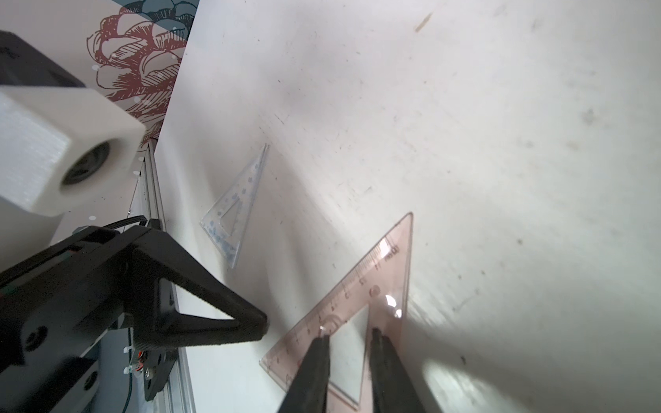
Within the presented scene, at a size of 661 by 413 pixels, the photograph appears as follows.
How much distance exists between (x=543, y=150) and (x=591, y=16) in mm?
34

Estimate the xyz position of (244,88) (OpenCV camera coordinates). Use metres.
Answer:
(-0.069, -0.089, 0.216)

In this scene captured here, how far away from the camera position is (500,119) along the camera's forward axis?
0.247 ft

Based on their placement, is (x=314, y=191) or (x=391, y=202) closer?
(x=391, y=202)

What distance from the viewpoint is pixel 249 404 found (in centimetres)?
15.6

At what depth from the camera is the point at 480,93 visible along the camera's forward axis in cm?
8.0

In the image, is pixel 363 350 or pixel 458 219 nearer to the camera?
pixel 458 219

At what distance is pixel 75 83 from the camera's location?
0.294 ft

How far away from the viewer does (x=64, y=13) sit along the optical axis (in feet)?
1.230

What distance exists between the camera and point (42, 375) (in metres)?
0.113

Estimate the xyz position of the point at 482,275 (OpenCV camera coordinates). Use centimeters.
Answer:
(4.5, 1.9, 7.5)

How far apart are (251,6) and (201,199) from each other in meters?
0.165

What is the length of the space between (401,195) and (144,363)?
0.992 ft

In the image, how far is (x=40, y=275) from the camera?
113 mm

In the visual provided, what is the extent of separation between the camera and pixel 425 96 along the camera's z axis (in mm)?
94

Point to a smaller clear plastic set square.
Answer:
(220,229)

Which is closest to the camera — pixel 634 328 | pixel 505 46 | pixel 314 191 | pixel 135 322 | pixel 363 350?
pixel 634 328

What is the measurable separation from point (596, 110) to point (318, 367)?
0.096 metres
